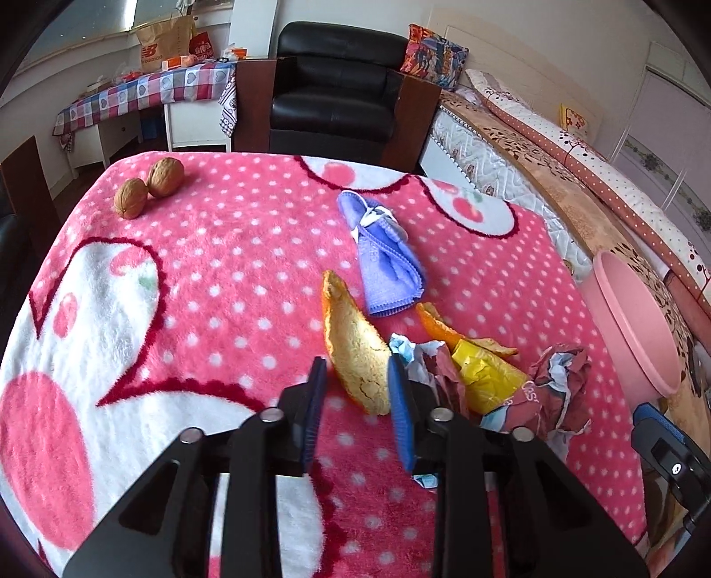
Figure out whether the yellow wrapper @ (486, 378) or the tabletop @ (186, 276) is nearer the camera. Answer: the yellow wrapper
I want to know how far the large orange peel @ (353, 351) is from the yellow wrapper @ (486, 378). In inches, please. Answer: 2.6 inches
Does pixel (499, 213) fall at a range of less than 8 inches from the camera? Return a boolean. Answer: false
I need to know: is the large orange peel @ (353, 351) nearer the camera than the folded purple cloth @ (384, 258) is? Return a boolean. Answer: true
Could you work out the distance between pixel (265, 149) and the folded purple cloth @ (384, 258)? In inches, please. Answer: 49.0 inches
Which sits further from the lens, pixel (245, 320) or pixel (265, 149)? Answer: pixel (265, 149)
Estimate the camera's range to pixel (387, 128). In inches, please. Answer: 41.8 inches
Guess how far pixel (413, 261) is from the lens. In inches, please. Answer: 6.2 inches
